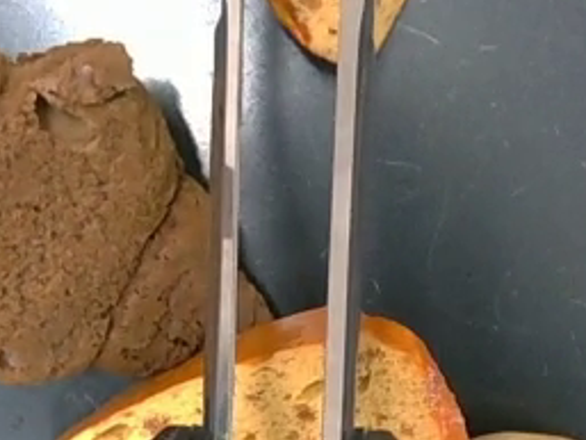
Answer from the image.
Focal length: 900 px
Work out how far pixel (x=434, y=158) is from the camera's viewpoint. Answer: Approximately 21.5 cm.
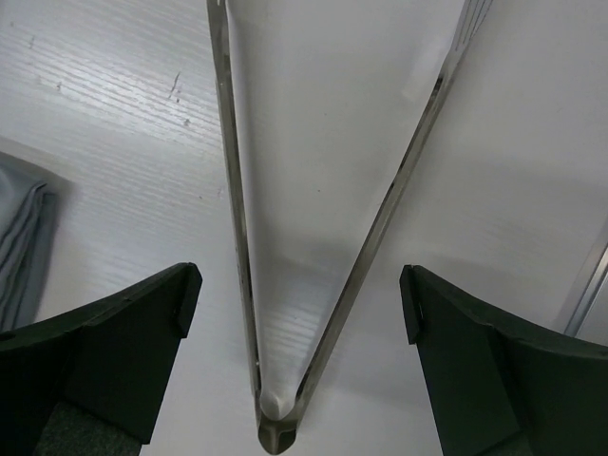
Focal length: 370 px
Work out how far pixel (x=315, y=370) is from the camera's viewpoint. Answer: Approximately 20.9 cm.
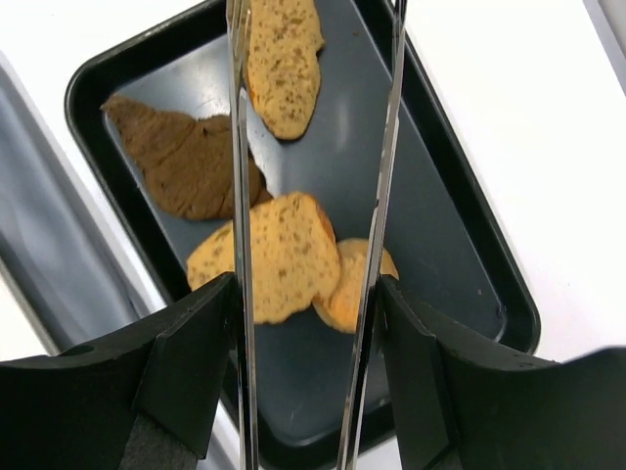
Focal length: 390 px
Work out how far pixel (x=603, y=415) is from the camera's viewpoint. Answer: Approximately 3.5 cm.
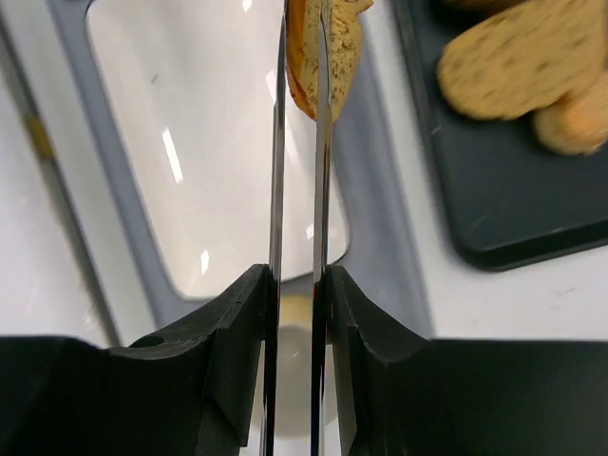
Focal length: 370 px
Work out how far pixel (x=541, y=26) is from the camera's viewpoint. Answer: Approximately 26.5 cm.
